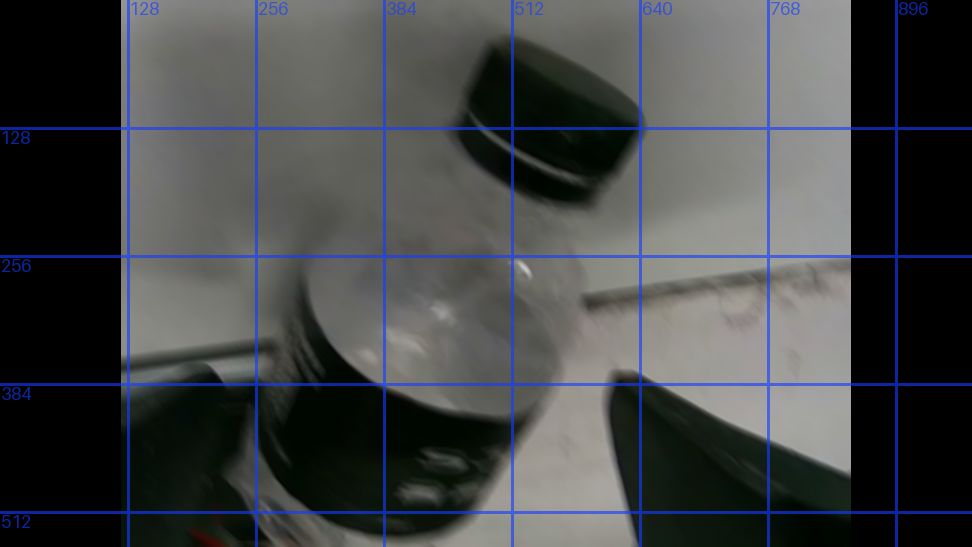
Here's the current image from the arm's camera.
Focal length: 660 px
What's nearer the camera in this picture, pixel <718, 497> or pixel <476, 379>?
Pixel <718, 497>
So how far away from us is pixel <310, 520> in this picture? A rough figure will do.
14 centimeters
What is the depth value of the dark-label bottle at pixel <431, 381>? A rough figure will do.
12 centimeters
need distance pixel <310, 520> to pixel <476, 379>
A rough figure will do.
5 centimeters
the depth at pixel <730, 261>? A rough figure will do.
19 centimeters
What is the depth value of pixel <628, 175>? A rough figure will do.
16 centimeters
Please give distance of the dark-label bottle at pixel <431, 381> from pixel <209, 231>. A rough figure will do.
7 centimeters
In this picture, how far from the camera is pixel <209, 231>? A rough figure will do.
15 centimeters
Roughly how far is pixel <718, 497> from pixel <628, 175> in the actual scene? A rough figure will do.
9 centimeters
